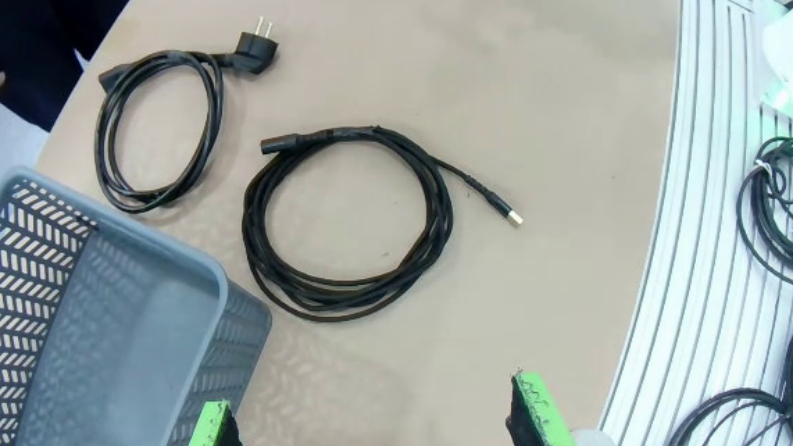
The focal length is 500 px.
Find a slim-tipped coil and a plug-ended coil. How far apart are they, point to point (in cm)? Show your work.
Slim-tipped coil: at (249, 223), depth ~ 40.2 cm
Plug-ended coil: at (100, 141), depth ~ 43.2 cm
Difference in the image plane ~ 18.1 cm
Depth difference = 43.2 - 40.2 = 3.0 cm
Distance = sqrt(difference in the image plane**2 + depth difference**2) = sqrt(18.1**2 + 3.0**2) = 18.3 cm
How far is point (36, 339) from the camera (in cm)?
39.5
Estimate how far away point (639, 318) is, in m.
0.51
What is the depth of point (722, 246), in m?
0.51
